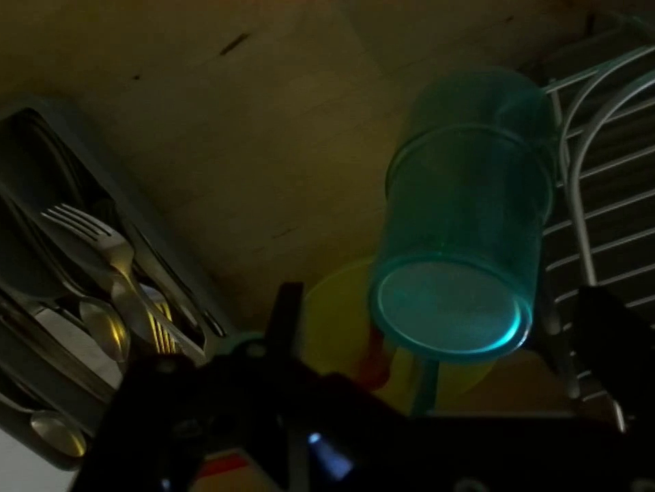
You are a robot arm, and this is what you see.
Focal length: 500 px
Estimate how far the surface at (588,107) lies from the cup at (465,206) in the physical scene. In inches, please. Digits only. 4
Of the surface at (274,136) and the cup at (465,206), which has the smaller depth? cup at (465,206)
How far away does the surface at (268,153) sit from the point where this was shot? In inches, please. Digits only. 14
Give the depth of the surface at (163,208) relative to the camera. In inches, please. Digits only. 15
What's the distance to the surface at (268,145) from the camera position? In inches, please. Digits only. 14
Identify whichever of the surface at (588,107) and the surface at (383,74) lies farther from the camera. surface at (383,74)
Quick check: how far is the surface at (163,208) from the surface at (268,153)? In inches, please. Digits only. 4
